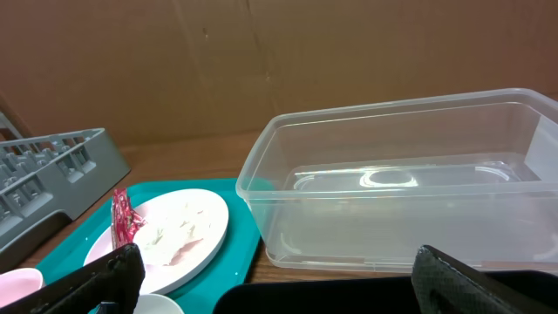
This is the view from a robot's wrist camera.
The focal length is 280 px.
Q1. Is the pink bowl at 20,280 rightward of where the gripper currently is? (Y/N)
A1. N

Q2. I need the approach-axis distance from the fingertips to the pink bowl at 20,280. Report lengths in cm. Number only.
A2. 16.0

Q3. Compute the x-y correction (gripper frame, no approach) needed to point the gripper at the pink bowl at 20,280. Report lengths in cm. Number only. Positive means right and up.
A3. (-29.6, -19.3)

